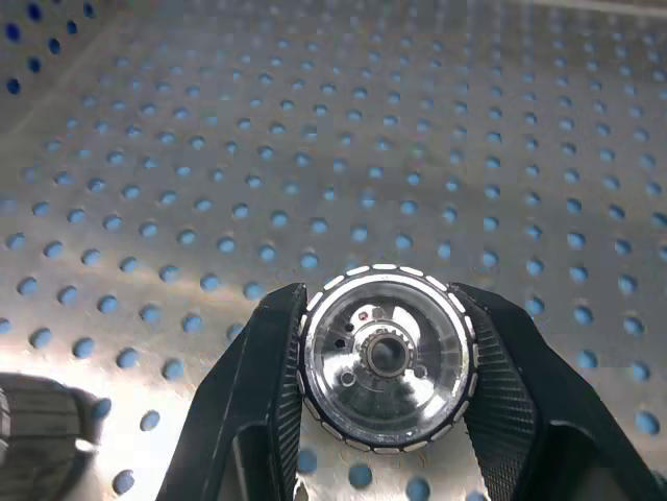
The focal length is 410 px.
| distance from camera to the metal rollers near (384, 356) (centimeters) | 9 |
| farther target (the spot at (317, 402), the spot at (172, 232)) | spot at (172, 232) |
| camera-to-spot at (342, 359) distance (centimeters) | 9 |
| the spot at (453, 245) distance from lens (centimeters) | 17 |
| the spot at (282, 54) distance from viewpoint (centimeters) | 23 |
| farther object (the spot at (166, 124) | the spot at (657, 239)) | spot at (166, 124) |
